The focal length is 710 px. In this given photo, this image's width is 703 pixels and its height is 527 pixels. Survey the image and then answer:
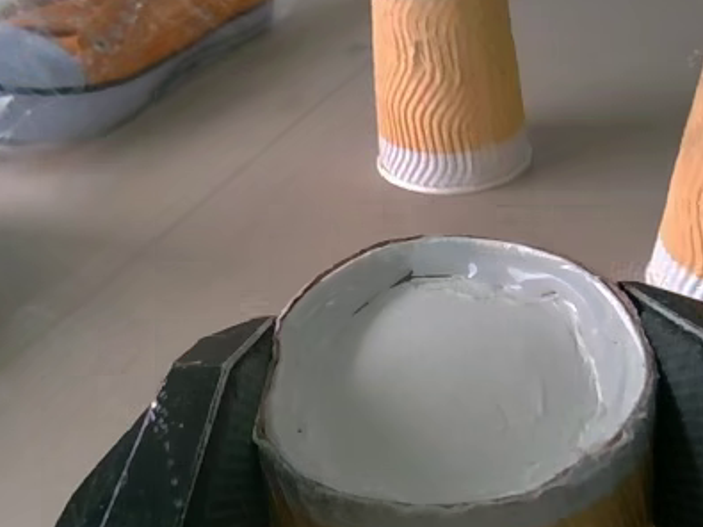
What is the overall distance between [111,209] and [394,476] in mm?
296

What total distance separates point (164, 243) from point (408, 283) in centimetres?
21.8

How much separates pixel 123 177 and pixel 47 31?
0.100 meters

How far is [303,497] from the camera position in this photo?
76mm

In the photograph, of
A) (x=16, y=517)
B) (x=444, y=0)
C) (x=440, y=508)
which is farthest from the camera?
(x=444, y=0)

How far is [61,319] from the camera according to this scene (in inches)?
10.65

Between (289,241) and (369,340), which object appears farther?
(289,241)

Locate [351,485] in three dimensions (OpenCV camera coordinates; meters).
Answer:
(0.000, 0.024, 0.075)

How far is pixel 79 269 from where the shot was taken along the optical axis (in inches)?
11.76

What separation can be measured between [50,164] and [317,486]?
369mm

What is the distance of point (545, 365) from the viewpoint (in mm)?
85

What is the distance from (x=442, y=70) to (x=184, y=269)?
0.129 meters

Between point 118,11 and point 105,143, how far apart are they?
7.8cm

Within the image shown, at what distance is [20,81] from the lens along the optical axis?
14.46 inches

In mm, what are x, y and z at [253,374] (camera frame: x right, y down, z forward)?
(-12, 14, 89)

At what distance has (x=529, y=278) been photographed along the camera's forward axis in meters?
0.101

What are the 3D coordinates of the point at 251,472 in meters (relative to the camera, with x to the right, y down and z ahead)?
(-0.012, 0.024, 0.081)

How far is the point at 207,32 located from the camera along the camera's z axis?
0.471 metres

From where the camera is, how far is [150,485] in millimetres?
65

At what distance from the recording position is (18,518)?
0.192m

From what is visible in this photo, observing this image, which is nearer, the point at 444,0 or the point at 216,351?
the point at 216,351

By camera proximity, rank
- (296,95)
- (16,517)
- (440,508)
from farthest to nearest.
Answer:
(296,95) > (16,517) > (440,508)

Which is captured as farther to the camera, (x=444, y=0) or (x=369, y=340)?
(x=444, y=0)
